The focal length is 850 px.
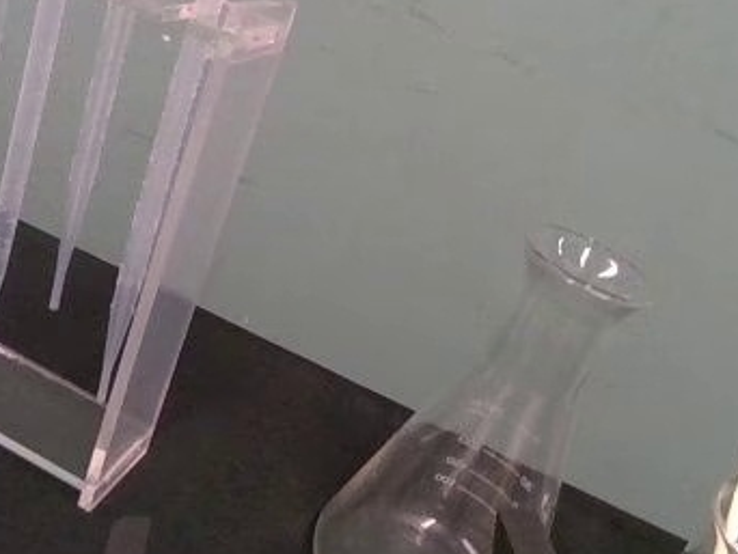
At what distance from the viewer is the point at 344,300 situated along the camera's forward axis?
0.714m

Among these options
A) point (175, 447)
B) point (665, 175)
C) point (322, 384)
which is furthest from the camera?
point (665, 175)

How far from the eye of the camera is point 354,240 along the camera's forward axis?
0.693 meters

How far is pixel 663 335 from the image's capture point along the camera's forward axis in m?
0.657

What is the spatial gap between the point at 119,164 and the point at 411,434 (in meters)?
0.490

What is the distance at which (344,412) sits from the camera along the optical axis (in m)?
0.412

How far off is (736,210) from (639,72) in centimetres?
11.7

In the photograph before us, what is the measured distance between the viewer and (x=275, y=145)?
68.3 centimetres

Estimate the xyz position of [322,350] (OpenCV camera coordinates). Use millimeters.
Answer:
(-41, 63, 734)

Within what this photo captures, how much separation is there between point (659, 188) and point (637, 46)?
101 mm

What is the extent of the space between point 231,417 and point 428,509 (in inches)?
4.74

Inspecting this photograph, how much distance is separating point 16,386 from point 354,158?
385 mm

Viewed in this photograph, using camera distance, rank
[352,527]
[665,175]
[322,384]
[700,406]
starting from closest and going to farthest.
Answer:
[352,527]
[322,384]
[665,175]
[700,406]

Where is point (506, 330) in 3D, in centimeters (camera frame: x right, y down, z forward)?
(4.3, 1.7, 28.2)

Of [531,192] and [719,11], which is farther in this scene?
[531,192]

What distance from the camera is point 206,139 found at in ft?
0.830

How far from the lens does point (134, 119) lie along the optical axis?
69.1cm

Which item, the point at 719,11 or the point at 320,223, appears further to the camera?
the point at 320,223

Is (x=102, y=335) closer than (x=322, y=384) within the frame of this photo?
Yes

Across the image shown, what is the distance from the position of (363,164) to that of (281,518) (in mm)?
383

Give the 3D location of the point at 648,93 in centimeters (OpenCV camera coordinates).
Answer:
(19.0, -12.6, 60.2)

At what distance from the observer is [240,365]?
1.359 ft

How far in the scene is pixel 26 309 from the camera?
1.278ft
